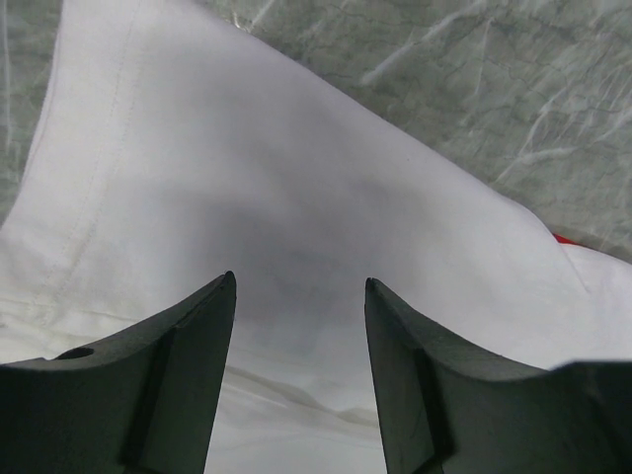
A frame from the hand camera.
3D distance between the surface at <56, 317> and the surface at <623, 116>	261mm
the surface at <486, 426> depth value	52mm
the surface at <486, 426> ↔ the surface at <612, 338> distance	235mm
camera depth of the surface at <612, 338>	227mm
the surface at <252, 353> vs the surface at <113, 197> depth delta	42mm
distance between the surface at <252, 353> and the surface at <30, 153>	124mm
